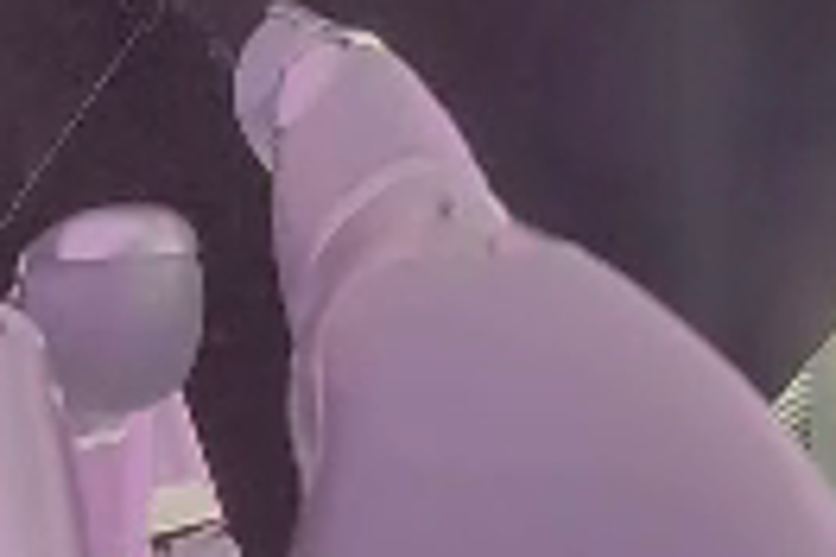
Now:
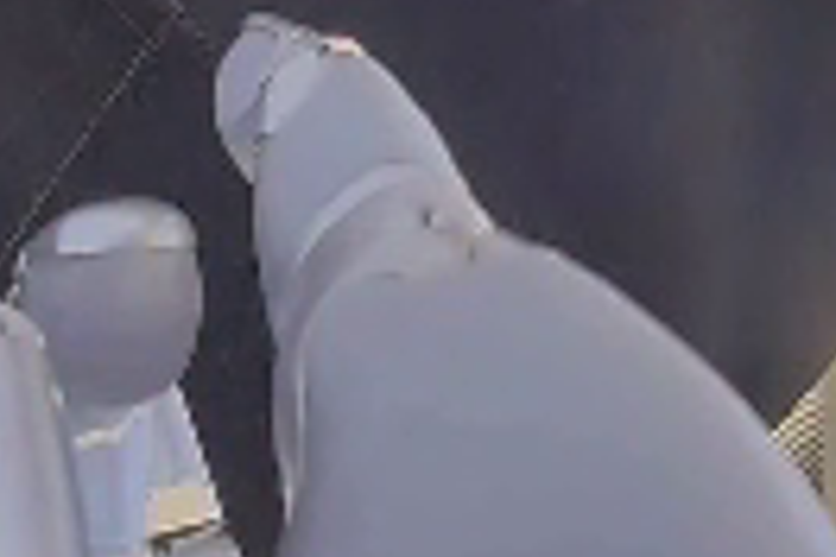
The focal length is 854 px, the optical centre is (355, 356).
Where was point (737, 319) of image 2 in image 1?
[727, 307]
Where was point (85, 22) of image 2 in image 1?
[79, 3]
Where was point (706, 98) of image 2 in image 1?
[696, 84]
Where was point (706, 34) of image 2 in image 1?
[696, 21]
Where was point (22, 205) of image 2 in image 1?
[15, 183]
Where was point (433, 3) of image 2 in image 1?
out of view
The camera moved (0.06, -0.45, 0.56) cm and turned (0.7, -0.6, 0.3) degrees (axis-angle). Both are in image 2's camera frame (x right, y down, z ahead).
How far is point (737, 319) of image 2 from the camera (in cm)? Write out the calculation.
In image 1: (727, 307)
Lens distortion: too large to triangulate
Estimated depth ~ 121.0 cm
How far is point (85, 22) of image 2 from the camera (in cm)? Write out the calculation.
In image 1: (79, 3)
Lens distortion: too large to triangulate
Estimated depth ~ 86.5 cm
